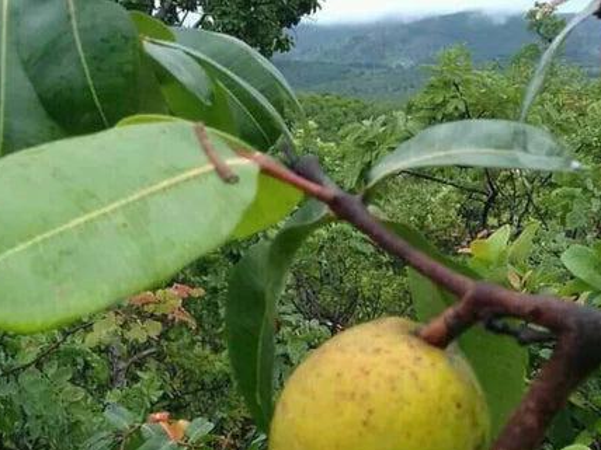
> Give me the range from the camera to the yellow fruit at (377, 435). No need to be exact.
I'd estimate 36 cm.
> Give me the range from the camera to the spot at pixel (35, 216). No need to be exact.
I'd estimate 36 cm.
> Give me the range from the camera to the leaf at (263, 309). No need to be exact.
I'd estimate 44 cm.
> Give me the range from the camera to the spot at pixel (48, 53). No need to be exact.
I'd estimate 45 cm.
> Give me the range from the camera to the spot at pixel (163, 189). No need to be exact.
I'd estimate 37 cm.
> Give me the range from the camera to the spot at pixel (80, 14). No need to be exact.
I'd estimate 46 cm.
